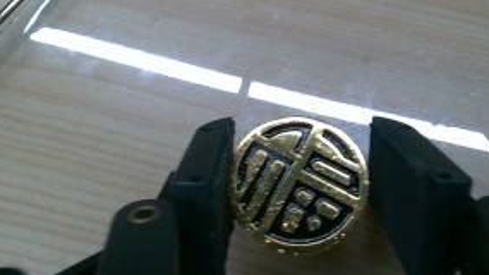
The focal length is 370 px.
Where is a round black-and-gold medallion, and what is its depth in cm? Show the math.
Position in the image: (297, 191)
Edge pixels: (288, 253), (309, 119)
Apparent size = sqrt((309 - 288)^2 + (253 - 119)^2) = 136 px
True size ≈ 3.1 cm
Depth = focal length * true size / apparent size = 370 * 3.1 / 136 = 8.4 cm
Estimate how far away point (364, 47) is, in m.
0.13
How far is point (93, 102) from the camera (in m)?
0.13
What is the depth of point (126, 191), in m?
0.12
